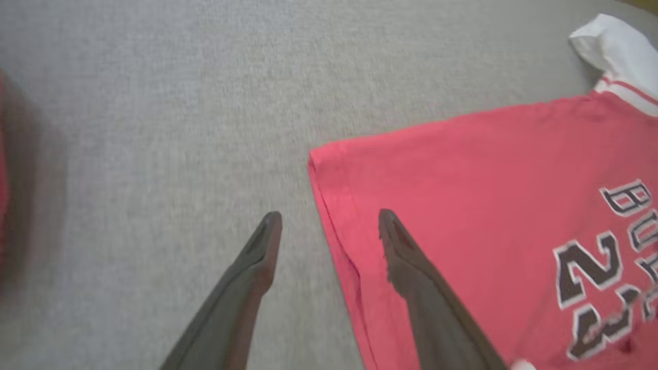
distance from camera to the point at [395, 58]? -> 0.185 m.
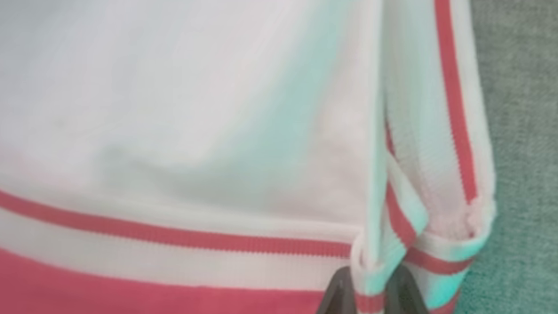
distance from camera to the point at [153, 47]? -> 0.117 m.
